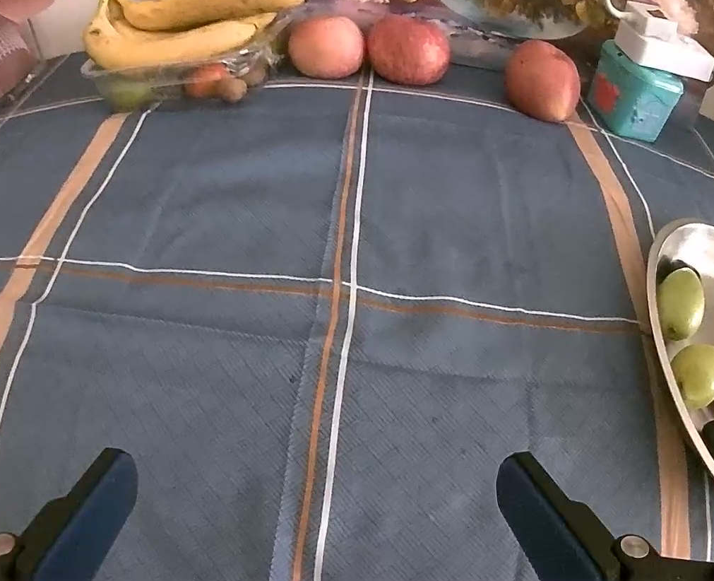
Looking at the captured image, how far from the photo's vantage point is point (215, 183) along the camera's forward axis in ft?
0.958

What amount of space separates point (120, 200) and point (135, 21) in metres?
0.199

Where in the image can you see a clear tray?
(116, 78)

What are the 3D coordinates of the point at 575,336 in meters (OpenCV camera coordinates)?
(0.133, 0.025, 0.239)

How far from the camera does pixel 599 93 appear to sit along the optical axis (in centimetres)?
38.1

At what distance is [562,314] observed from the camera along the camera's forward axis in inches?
9.71

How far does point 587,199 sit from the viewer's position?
0.301m

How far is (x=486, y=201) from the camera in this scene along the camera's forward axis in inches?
11.52

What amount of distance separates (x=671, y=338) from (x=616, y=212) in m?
0.111

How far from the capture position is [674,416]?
8.30 inches

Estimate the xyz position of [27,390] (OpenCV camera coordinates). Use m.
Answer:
(-0.193, 0.056, 0.196)

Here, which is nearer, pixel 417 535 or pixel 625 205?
pixel 417 535

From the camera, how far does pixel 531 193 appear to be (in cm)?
30.0

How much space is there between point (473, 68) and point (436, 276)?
295 mm

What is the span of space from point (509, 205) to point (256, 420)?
22.0 cm

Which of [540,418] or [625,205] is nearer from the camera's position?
[540,418]

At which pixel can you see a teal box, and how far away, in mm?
[635,100], 337 mm

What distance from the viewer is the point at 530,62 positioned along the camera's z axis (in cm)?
33.2

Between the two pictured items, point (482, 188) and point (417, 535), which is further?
point (482, 188)
